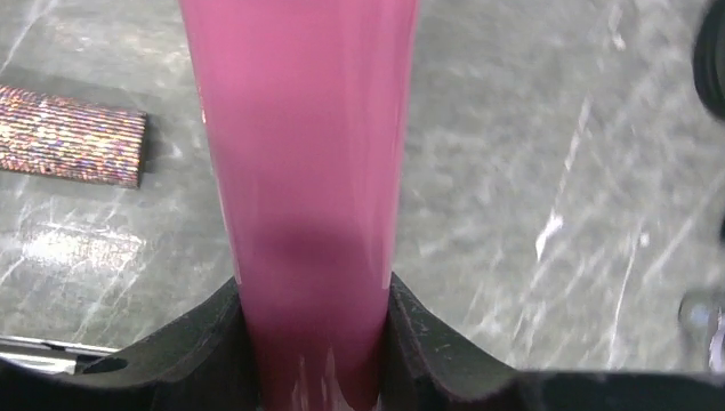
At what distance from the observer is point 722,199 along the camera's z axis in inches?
14.91

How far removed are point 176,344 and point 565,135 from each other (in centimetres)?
30.5

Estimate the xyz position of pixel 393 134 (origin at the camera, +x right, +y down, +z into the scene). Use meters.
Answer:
(0.005, -0.011, 0.075)

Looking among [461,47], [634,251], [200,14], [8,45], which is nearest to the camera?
[200,14]

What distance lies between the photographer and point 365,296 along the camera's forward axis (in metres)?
0.090

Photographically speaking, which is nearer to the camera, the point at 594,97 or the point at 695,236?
the point at 594,97

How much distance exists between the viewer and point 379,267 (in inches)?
3.55

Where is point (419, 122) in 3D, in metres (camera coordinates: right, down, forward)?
(0.034, -0.050, 0.300)

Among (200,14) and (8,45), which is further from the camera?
(8,45)

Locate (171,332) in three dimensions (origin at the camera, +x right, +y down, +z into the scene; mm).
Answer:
(-36, 24, 91)

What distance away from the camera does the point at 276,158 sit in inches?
2.76

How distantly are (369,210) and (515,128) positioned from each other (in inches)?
10.36

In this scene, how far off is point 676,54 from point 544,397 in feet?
1.262

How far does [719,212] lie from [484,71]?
9.01 inches

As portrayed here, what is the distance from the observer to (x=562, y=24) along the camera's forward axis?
1.031ft

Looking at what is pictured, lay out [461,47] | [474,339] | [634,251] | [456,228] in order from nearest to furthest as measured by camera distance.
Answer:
[461,47], [456,228], [474,339], [634,251]

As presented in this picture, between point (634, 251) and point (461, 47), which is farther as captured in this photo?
point (634, 251)

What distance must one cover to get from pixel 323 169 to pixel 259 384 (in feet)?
0.232

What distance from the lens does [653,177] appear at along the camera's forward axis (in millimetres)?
357

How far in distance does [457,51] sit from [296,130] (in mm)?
254

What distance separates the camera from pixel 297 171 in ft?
0.234

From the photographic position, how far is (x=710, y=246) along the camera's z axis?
1.261 feet

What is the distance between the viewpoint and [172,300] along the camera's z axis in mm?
279
